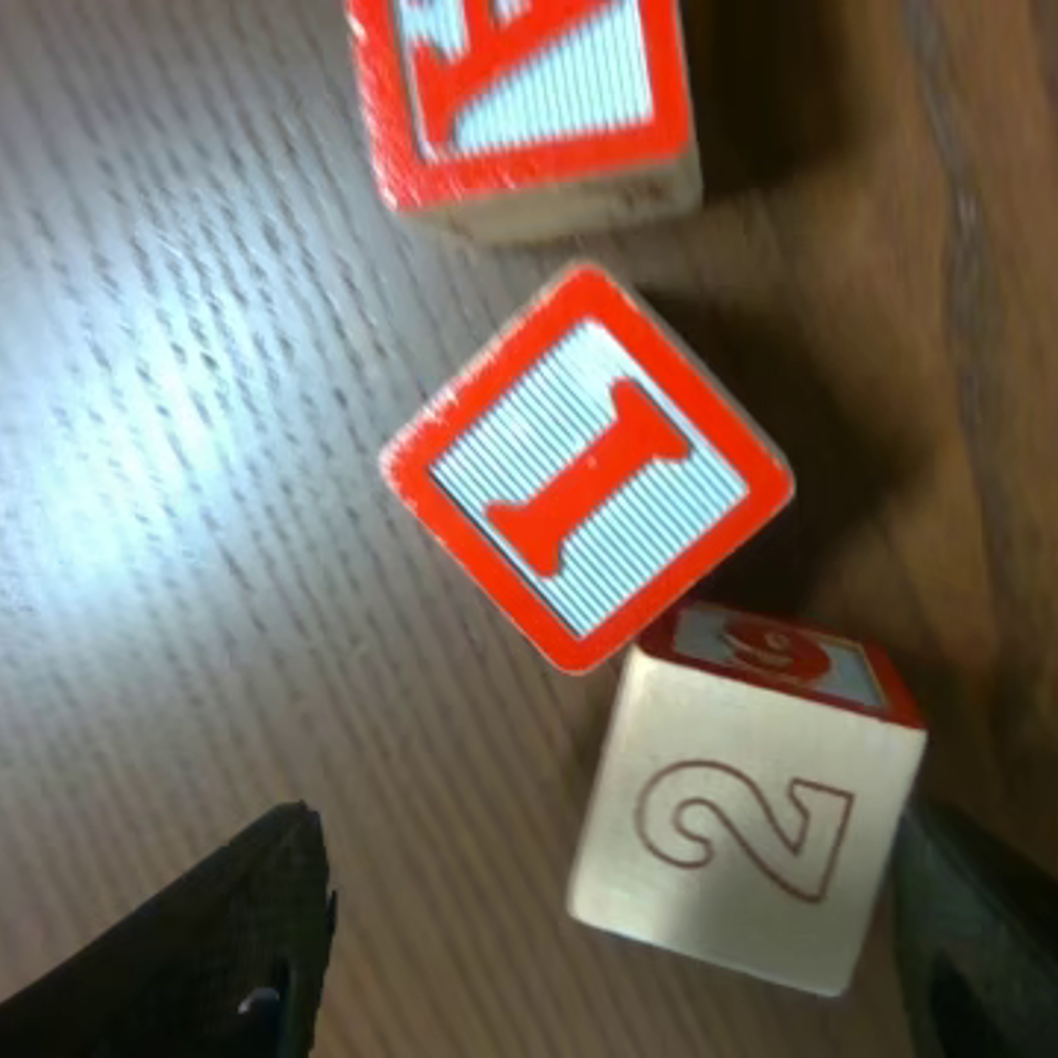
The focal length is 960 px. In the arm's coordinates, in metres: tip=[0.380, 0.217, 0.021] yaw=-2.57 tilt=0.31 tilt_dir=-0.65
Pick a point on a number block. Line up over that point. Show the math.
Number block: at (524, 92)
Going straight down, the gripper lands at: (597, 862)
Error right in the image ≈ -0.007 m
Error up in the image ≈ 0.075 m
Image right, in the arm's axes = (cos(yaw), sin(yaw)) = (cos(-2.57), sin(-2.57)) = (-0.841, -0.541)
Image up, in the arm's axes = (-sin(yaw), cos(yaw)) = (0.541, -0.841)
Move = error right · image right + error up · image up = -0.007 · (-0.841, -0.541) + 0.075 · (0.541, -0.841) = (0.046, -0.059) m
New position = tip + move = (0.380, 0.217) + (0.046, -0.059) = (0.426, 0.158) m
Distance to move = √(0.046² + (-0.059)²) = 0.075 m
Lined up before the move (within 0.02 m)? 0.075 ≥ 0.02, so no
